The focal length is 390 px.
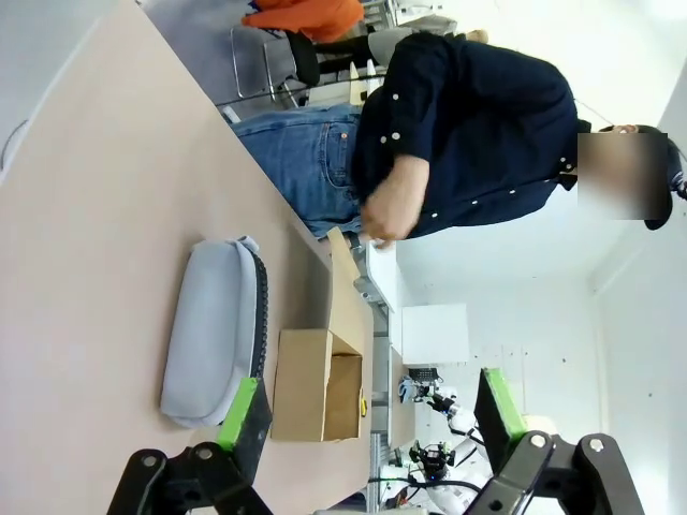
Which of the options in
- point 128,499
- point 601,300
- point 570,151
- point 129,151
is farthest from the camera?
point 601,300

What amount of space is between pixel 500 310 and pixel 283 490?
323.6cm

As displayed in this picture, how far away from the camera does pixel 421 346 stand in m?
2.465

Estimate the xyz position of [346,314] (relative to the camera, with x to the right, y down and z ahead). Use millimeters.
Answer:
(5, 97, 731)

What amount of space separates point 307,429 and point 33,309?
435 mm

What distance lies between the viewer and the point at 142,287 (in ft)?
1.155

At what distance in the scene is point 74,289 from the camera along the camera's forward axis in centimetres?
27.1

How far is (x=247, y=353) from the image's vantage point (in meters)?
0.374

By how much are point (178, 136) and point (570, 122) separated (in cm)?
72.8

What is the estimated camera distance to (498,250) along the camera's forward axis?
3071mm

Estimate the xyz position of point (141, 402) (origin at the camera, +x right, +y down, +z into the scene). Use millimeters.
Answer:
(-198, 136, 329)

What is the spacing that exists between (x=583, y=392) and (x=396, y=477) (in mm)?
2130

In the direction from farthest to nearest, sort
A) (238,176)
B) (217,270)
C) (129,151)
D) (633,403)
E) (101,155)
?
(633,403) → (238,176) → (217,270) → (129,151) → (101,155)

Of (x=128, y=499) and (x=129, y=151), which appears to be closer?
(x=128, y=499)

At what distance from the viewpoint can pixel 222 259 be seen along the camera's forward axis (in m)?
0.410

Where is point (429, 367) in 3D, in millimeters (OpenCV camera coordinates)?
(601, 726, 2605)

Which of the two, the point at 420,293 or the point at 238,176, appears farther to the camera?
the point at 420,293

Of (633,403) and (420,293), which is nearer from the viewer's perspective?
(633,403)

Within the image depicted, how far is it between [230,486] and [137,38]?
0.442m

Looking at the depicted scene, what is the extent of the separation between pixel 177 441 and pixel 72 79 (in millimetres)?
380

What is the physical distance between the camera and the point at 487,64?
24.80 inches

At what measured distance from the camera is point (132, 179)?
0.345 meters

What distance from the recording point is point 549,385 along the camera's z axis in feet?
9.930
